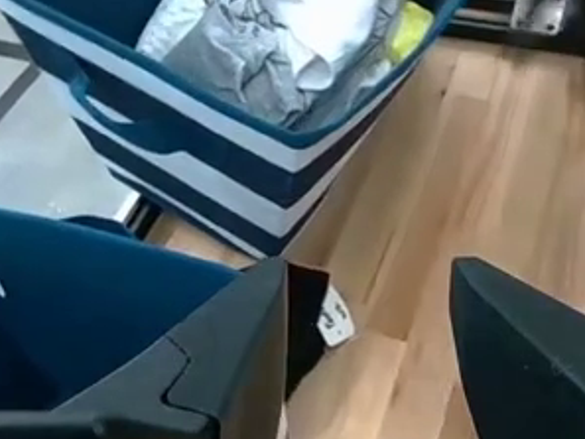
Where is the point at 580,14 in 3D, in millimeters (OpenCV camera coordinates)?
(316, -225, 672)

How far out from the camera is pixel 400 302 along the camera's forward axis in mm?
562

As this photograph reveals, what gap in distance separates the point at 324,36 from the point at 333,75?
0.035 m

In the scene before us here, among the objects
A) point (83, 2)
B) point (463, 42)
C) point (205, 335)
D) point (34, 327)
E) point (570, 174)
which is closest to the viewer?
point (205, 335)

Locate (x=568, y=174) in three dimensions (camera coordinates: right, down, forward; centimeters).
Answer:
(26.9, -4.4, 60.7)

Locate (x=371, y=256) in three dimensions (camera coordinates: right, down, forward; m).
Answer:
(0.074, 0.034, 0.593)

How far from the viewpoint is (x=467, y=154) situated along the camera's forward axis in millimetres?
639

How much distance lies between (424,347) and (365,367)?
0.171 ft

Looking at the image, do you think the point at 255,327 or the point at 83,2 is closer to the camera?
the point at 255,327

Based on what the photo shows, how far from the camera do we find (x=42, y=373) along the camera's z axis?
0.496 m

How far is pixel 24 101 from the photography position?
2172mm

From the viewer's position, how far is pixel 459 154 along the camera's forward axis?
0.641 metres

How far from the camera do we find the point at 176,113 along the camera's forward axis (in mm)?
405

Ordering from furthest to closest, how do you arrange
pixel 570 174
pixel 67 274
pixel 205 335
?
1. pixel 570 174
2. pixel 67 274
3. pixel 205 335

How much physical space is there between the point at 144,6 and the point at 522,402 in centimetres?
56.4

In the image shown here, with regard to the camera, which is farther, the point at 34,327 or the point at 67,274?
the point at 34,327

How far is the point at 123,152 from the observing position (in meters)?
0.562

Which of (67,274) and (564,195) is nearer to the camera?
(67,274)

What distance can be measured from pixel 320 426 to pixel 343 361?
5.6cm

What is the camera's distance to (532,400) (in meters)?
0.075

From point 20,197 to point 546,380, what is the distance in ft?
6.667

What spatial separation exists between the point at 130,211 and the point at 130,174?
6.0 centimetres

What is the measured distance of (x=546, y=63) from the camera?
692 millimetres
